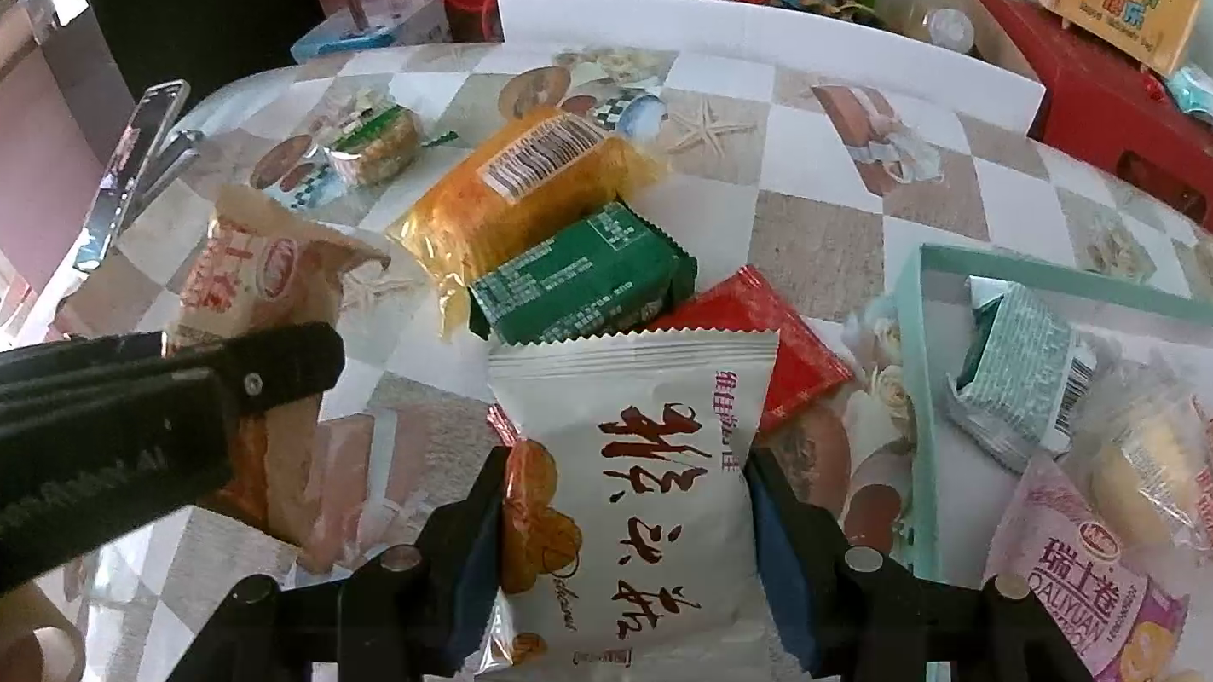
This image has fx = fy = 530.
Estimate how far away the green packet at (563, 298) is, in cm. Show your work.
Physical span ≈ 7.1 cm
Edge pixels: (497, 336), (671, 239)
Span in the image = √((671 − 497)² + (336 − 239)²) = 199 px
Distance from the camera = focal length × physical span ÷ span in the image = 530 × 7.1 ÷ 199 = 18.9 cm
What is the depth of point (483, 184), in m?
0.187
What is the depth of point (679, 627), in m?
0.090
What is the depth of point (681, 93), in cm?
27.4
